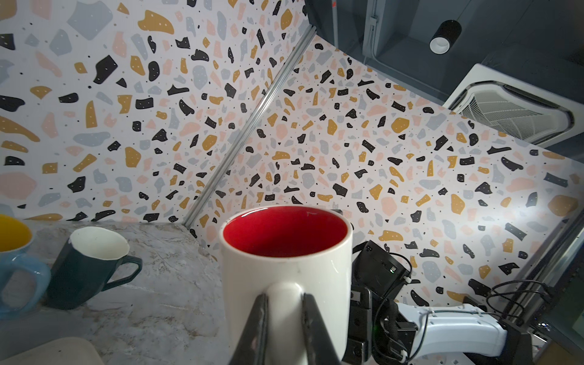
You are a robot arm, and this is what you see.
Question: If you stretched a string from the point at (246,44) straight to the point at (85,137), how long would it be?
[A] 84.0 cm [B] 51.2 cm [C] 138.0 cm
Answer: [B]

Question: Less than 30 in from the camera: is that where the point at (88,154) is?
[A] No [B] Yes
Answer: [B]

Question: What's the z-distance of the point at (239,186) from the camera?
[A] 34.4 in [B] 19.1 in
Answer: [A]

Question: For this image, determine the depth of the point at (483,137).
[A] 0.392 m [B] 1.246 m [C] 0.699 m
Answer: [C]

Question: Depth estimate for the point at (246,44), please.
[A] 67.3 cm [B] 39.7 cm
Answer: [A]

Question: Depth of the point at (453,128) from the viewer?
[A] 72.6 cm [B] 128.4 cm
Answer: [A]

